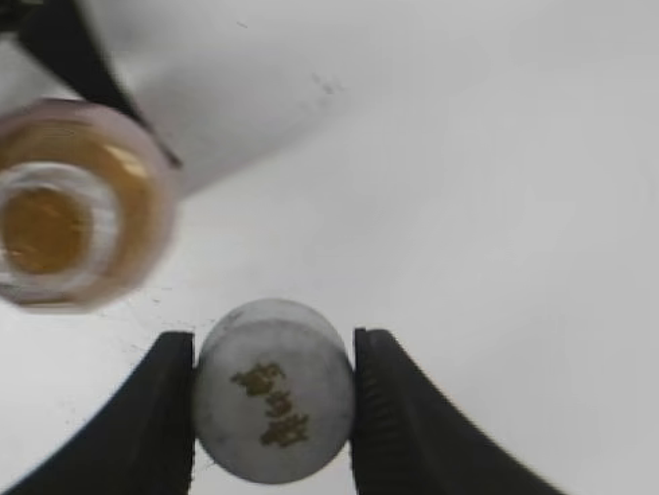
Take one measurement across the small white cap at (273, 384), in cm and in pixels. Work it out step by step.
True span ≈ 3.2 cm
Opposite edges: (273, 299), (273, 484)
Span in the image = 484 − 299 = 185 px
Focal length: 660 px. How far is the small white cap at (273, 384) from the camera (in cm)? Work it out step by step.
Depth = focal length × true span / span in the image = 660 × 3.2 / 185 = 11.4 cm
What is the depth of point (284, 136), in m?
0.357
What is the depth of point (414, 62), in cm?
36.6
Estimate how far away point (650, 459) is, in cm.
43.6
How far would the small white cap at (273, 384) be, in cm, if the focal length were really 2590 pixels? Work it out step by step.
Depth = focal length × true span / span in the image = 2590 × 3.2 / 185 = 44.8 cm
